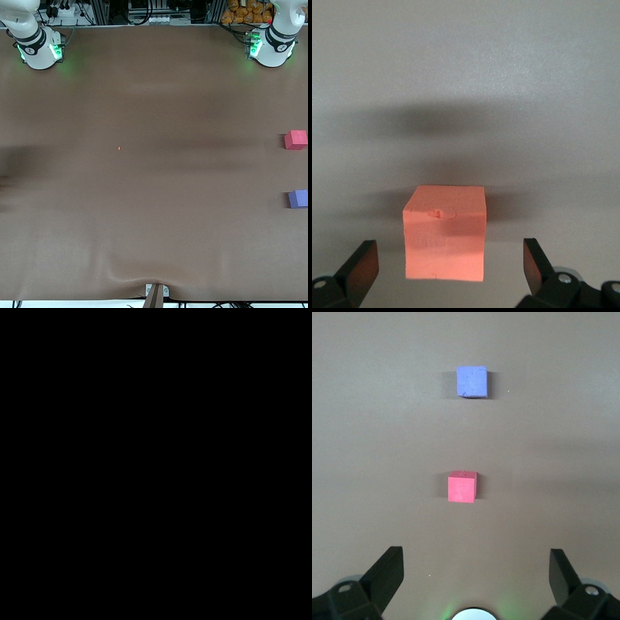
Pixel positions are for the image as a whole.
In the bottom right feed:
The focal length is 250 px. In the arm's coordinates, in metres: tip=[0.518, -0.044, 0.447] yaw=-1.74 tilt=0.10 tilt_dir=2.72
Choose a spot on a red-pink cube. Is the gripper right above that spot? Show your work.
Red-pink cube: at (462, 487)
Where the gripper would land: (492, 460)
Gap right in the image ≈ -0.069 m
Gap up in the image ≈ -0.052 m
Image right, in the arm's axes = (cos(yaw), sin(yaw)) = (cos(-1.74), sin(-1.74)) = (-0.168, -0.986)
Image up, in the arm's axes = (-sin(yaw), cos(yaw)) = (0.986, -0.168)
Move = gap right × image right + gap up × image up = -0.069 × (-0.168, -0.986) + (-0.052) × (0.986, -0.168) = (-0.040, 0.077) m
New position = tip + move = (0.518, -0.044) + (-0.040, 0.077) = (0.478, 0.033) m
Distance to move = √((-0.040)² + 0.077²) = 0.087 m
Lined up (within 0.02 m)? 0.087 ≥ 0.02, so no
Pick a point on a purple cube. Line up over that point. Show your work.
Purple cube: at (472, 381)
Where the gripper would land: (492, 460)
Gap right in the image ≈ -0.038 m
Gap up in the image ≈ 0.175 m
Image right, in the arm's axes = (cos(yaw), sin(yaw)) = (cos(-1.74), sin(-1.74)) = (-0.168, -0.986)
Image up, in the arm's axes = (-sin(yaw), cos(yaw)) = (0.986, -0.168)
Move = gap right × image right + gap up × image up = -0.038 × (-0.168, -0.986) + 0.175 × (0.986, -0.168) = (0.179, 0.008) m
New position = tip + move = (0.518, -0.044) + (0.179, 0.008) = (0.697, -0.036) m
Distance to move = √(0.179² + 0.008²) = 0.179 m
Already lined up (within 0.02 m)? 0.179 ≥ 0.02, so no
